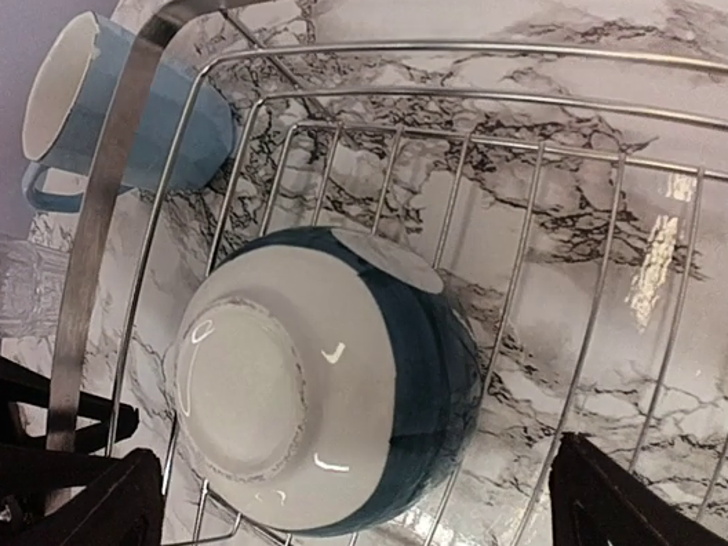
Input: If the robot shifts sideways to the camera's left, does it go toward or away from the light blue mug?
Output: Toward
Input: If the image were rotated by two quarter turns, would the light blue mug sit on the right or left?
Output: Right
